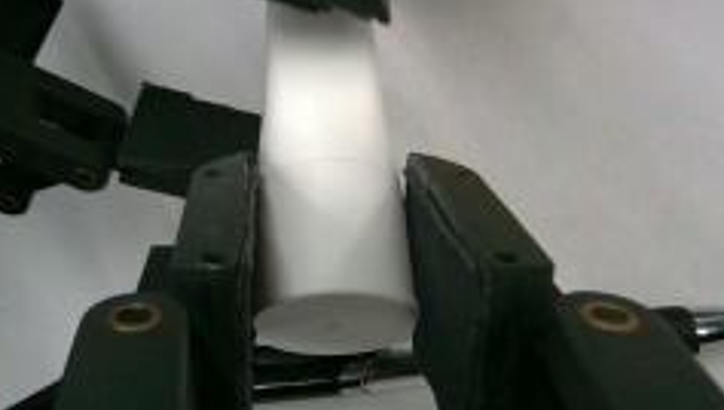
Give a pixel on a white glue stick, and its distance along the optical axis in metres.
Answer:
(325, 105), 0.089 metres

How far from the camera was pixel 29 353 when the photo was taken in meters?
0.20

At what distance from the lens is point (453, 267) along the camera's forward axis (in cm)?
7.4

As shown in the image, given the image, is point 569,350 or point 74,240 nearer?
point 569,350

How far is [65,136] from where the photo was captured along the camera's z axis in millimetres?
130

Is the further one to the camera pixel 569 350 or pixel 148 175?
pixel 148 175

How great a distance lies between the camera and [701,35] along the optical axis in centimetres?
19.0

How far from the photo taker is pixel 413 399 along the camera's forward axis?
17.3 cm

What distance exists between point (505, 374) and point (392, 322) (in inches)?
0.68

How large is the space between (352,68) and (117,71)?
0.519 feet

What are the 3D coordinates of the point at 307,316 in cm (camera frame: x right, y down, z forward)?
(-0.7, 1.3, 8.1)

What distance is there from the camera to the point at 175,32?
8.89 inches

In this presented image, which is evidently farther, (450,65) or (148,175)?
(450,65)

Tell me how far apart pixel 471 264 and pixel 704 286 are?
0.12 m

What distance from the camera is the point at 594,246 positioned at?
0.581 feet

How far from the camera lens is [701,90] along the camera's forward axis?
186 millimetres

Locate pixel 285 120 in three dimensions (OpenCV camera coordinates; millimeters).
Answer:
(-11, -11, 89)
